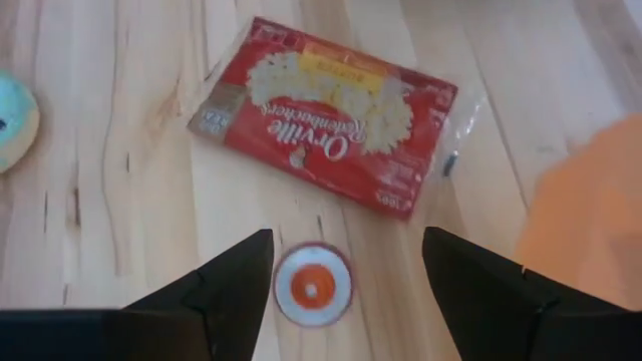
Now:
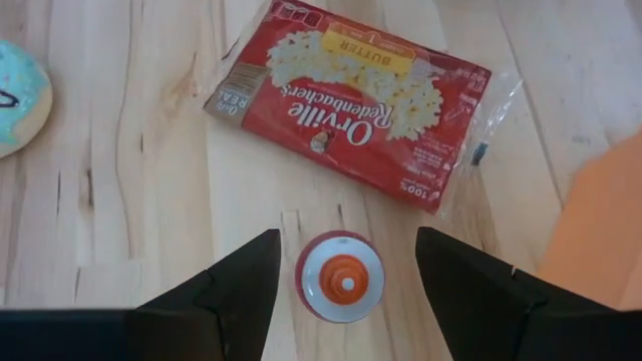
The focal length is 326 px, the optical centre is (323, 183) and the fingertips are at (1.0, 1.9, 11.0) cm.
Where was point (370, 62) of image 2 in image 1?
[345, 80]
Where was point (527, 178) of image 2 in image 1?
[494, 187]
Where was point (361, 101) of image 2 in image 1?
[337, 118]
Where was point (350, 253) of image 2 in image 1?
[320, 262]
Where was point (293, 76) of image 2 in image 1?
[272, 95]
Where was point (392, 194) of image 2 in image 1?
[369, 205]
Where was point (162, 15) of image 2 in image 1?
[146, 40]
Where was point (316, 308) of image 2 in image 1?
[287, 313]
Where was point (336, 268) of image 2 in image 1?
[307, 276]
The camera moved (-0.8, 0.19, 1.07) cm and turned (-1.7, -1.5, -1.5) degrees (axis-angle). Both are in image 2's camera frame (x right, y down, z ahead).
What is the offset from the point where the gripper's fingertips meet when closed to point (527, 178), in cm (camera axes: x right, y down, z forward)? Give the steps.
Same point in image 1: (494, 187)
Lens distortion: small
Corrected for the turn = (494, 187) rotated by (1.7, 1.5, 1.5) degrees = (505, 182)
Shift in x = 505 - 527 = -22 px
Pixels from centre = 505 - 323 = 182 px
Depth = (focal length · move right - pixels from centre · move ahead) / shift = (326 · (-0.8) - 182 · 1.07) / (-22) = (-260.8 - 194.74) / (-22) = -455.54 / (-22) = 20.7 cm
Right of the camera = (x - centre x) · depth / focal length = (527 - 323) · 20.7 / 326 = 13.0 cm
Down from the camera = (y - centre y) · depth / focal length = (178 - 183) · 20.7 / 326 = -0.3 cm
Offset = (right, down, depth) - fingertips = (13.0, -0.3, 20.7) - (1.0, 1.9, 11.0) = (12.0, -2.2, 9.7) cm
Between the fingers? no
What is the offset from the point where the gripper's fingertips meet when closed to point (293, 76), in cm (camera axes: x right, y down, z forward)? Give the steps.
Same point in image 1: (272, 95)
Lens distortion: small
Corrected for the turn = (272, 95) rotated by (1.7, 1.5, 1.5) degrees = (283, 84)
Shift in x = 283 - 293 = -10 px
Pixels from centre = 283 - 323 = -40 px
Depth = (focal length · move right - pixels from centre · move ahead) / shift = (326 · (-0.8) - (-40) · 1.07) / (-10) = (-260.8 - (-42.8)) / (-10) = -218 / (-10) = 21.8 cm
Right of the camera = (x - centre x) · depth / focal length = (293 - 323) · 21.8 / 326 = -2.0 cm
Down from the camera = (y - centre y) · depth / focal length = (76 - 183) · 21.8 / 326 = -7.2 cm
Offset = (right, down, depth) - fingertips = (-2.0, -7.2, 21.8) - (1.0, 1.9, 11.0) = (-3.0, -9.1, 10.8) cm
Between the fingers? no
